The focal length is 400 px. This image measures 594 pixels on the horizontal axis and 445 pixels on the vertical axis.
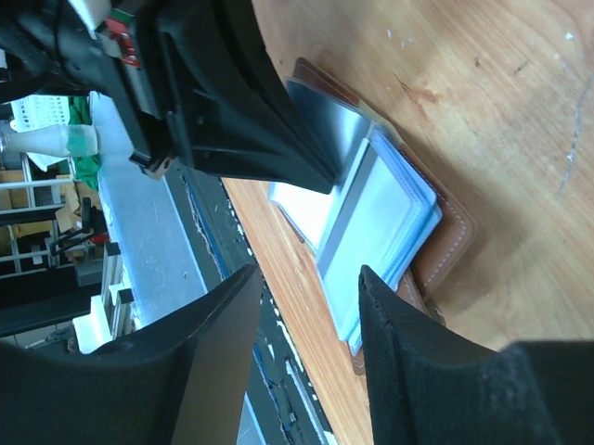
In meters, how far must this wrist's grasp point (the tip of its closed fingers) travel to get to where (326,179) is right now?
0.078

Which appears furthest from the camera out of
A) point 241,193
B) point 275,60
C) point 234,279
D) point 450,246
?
point 241,193

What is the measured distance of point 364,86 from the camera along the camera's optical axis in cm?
20.7

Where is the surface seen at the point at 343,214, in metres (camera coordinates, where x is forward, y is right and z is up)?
(0.210, 0.025, 0.004)

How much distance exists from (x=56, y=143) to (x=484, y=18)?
905 mm

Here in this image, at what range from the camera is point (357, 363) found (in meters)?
0.242

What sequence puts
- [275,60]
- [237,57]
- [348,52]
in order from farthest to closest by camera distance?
[275,60], [348,52], [237,57]

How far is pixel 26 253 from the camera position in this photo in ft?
14.788

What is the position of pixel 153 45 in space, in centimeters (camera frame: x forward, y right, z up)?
(15.3, -5.4, 6.7)

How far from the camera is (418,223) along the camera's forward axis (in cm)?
15.7

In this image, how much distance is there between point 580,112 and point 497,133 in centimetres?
2.9

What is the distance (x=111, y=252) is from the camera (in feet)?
2.813

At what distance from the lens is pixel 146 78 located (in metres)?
0.161

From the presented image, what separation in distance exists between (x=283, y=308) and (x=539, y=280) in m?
0.203

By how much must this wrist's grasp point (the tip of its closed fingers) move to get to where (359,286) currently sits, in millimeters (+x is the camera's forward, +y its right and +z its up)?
(-22, 17, -2)

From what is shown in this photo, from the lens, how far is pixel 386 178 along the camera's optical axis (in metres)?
0.177

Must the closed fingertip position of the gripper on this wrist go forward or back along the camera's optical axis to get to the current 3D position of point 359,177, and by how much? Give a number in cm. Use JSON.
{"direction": "forward", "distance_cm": 4.8}

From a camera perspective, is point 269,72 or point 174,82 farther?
point 269,72

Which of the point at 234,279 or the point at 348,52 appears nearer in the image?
the point at 234,279

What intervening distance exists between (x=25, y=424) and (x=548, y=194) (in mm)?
156

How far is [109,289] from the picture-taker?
2.921 ft

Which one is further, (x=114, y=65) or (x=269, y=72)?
(x=269, y=72)

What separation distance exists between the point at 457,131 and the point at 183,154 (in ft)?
0.450

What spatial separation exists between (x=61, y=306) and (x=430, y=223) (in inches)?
187.92

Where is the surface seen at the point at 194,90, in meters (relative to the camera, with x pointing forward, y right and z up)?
(0.178, -0.045, 0.058)

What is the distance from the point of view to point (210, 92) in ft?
0.551

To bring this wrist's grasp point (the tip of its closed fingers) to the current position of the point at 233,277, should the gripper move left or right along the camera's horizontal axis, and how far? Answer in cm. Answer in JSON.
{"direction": "left", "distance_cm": 2.4}
